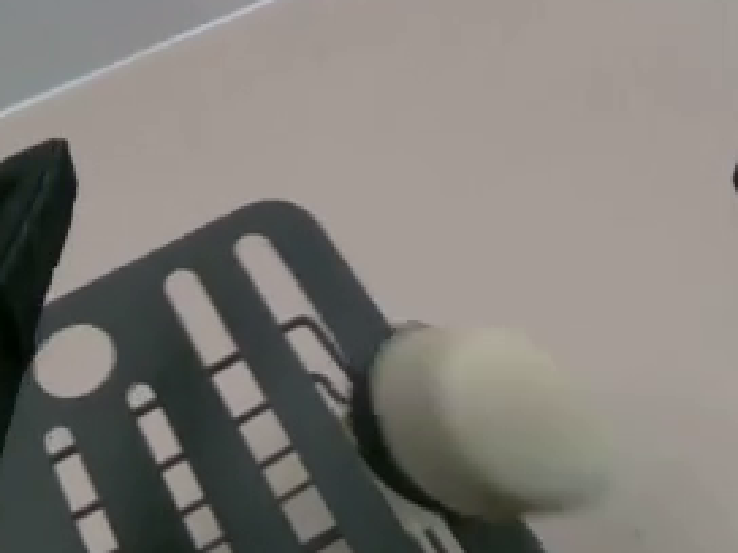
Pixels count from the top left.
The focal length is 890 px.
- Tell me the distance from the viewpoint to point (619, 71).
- 56.0 centimetres.
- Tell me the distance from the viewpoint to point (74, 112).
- 59.2 centimetres.
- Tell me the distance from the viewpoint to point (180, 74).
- 60.8 centimetres.
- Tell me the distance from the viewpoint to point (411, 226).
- 49.8 centimetres.
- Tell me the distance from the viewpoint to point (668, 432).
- 39.8 centimetres.
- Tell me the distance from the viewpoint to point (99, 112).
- 59.0 centimetres.
